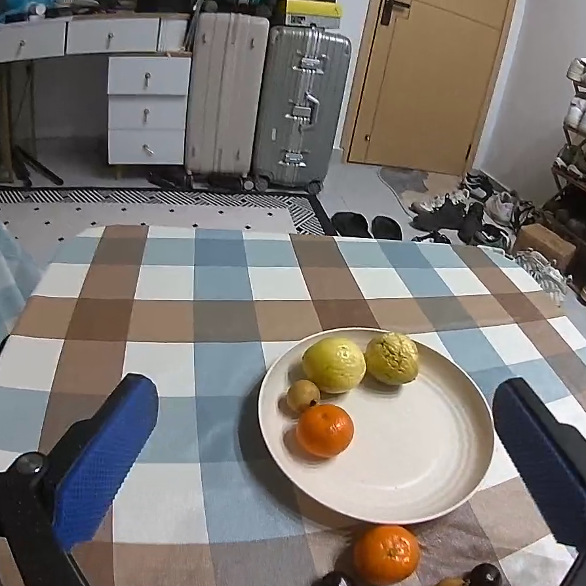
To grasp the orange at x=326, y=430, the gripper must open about 0.04 m.
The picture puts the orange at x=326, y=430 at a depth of 0.27 m.
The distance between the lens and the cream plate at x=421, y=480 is 0.28 m.
